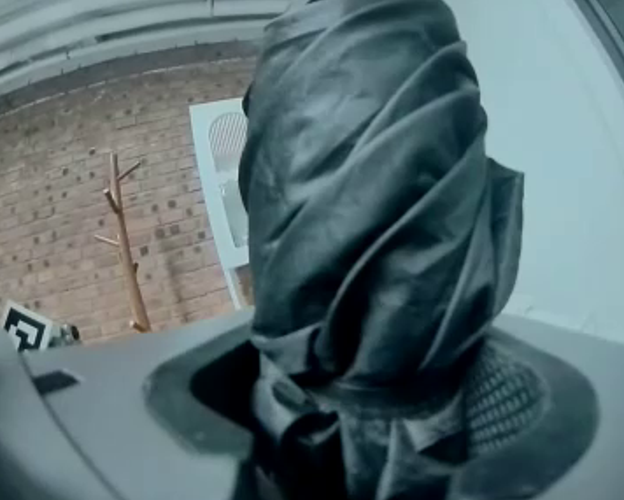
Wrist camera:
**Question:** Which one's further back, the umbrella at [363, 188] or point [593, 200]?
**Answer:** Point [593, 200].

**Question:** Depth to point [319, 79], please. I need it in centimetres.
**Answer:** 5.6 centimetres.

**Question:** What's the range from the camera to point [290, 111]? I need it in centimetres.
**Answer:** 6.1 centimetres.

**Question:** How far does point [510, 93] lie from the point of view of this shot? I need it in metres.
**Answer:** 0.784 metres.

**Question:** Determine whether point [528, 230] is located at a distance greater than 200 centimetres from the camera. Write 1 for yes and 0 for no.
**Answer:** 0

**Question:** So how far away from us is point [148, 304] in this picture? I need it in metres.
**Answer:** 1.148 metres.

